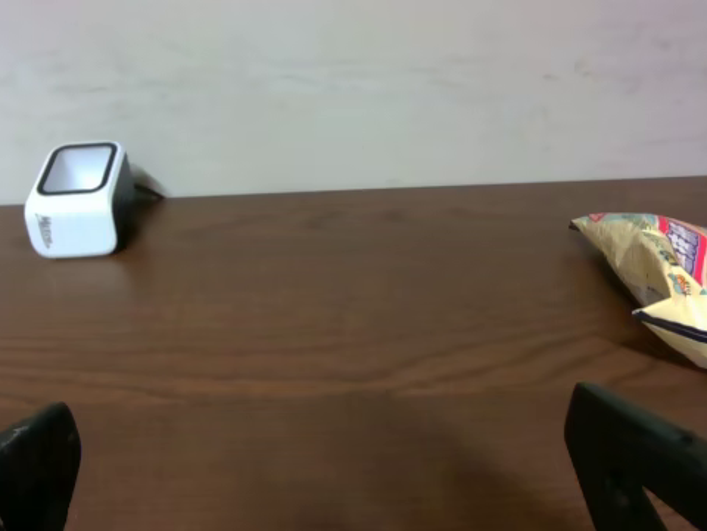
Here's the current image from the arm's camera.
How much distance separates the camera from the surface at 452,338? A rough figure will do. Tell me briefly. Its depth is about 14 inches.
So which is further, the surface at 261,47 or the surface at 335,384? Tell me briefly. That would be the surface at 261,47.
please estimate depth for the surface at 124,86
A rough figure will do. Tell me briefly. Close to 20 inches.
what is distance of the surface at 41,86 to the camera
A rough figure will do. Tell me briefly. 20 inches, roughly.
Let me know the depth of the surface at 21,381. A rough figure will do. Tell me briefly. Approximately 12 inches.
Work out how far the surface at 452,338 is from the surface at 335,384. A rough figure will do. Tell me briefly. Somewhere around 4 inches.
